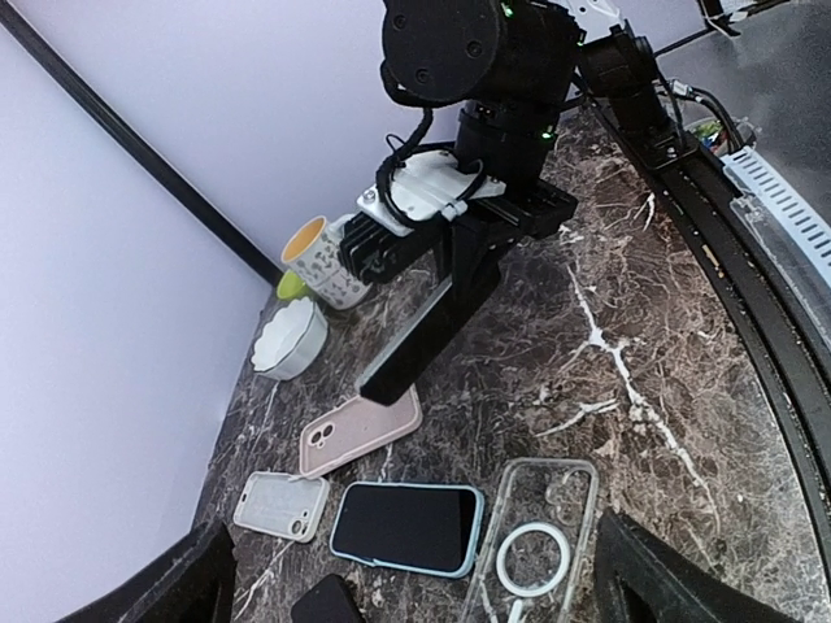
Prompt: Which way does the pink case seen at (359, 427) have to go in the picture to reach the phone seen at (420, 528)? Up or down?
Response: down

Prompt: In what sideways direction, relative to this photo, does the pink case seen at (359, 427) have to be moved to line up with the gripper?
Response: right

